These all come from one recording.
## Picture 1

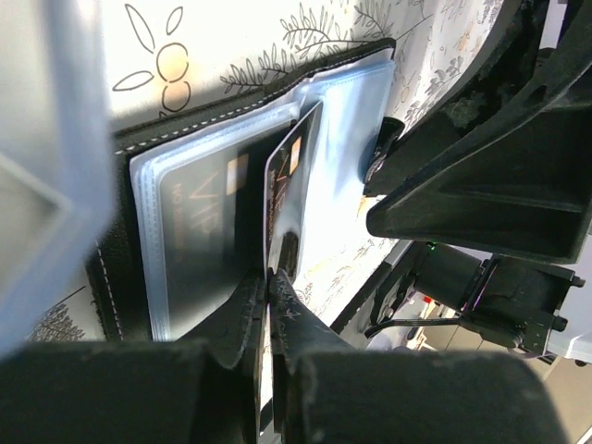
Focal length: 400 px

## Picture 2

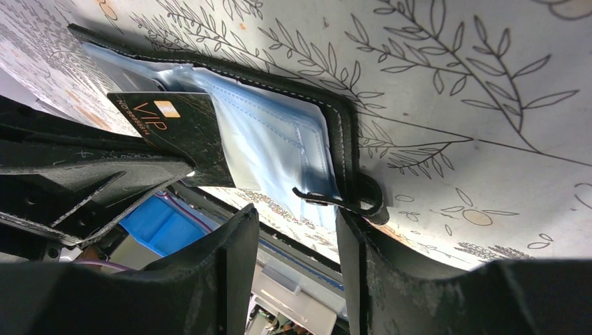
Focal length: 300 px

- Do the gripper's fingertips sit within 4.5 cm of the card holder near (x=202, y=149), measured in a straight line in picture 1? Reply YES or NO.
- NO
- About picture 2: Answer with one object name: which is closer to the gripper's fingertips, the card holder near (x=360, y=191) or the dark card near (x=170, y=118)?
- the card holder
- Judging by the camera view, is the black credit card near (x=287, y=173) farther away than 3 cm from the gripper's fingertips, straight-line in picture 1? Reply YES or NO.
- YES
